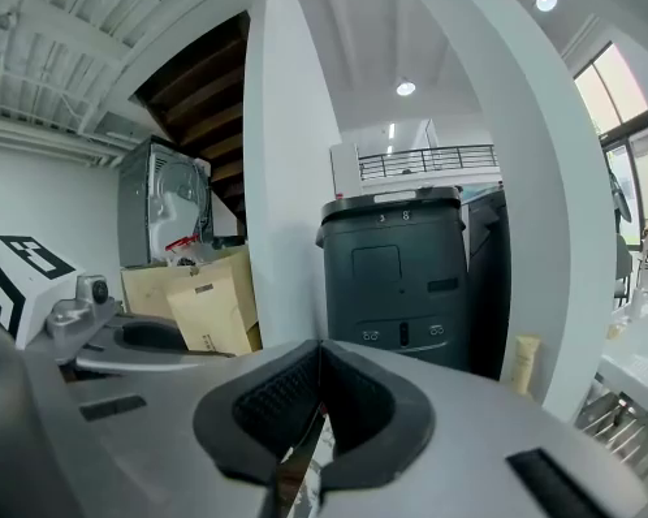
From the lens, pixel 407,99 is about 417 cm away.
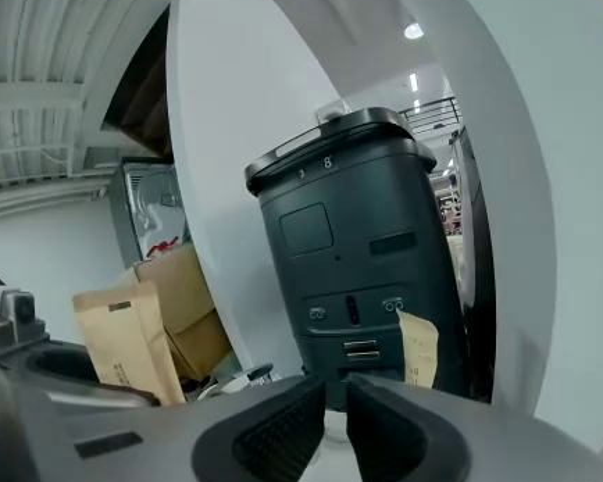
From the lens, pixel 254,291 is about 81 cm away.
